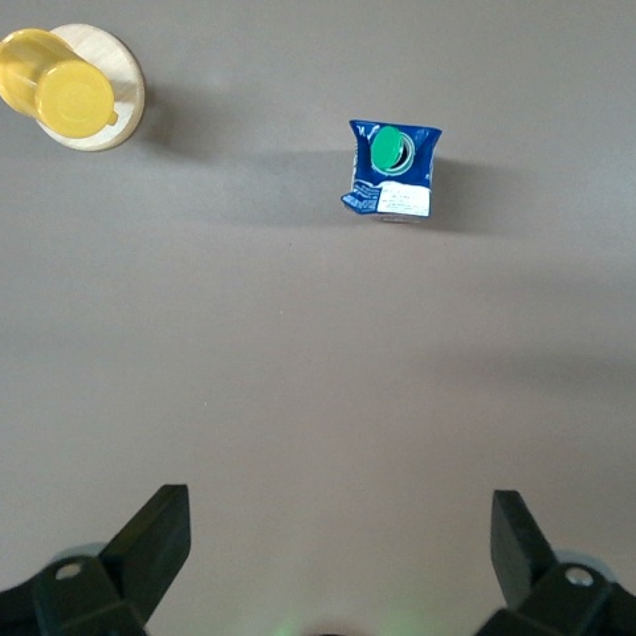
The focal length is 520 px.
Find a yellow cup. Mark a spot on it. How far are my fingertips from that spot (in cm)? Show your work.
Where the fingertips would meet: at (341, 517), depth ≈ 16.4 cm
Yellow cup: at (44, 80), depth ≈ 41.6 cm
Ahead = object depth − fingertip depth = 41.6 − 16.4 = 25.2 cm
Right of the fingertips ≈ -25.9 cm
Down from the fingertips ≈ -26.1 cm
Total distance = √(ahead² + right² + down²) = √(25.2² + (-25.9)² + (-26.1)²) = 44.6 cm
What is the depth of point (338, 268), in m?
0.601
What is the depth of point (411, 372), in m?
0.622
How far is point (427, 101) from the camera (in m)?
0.559
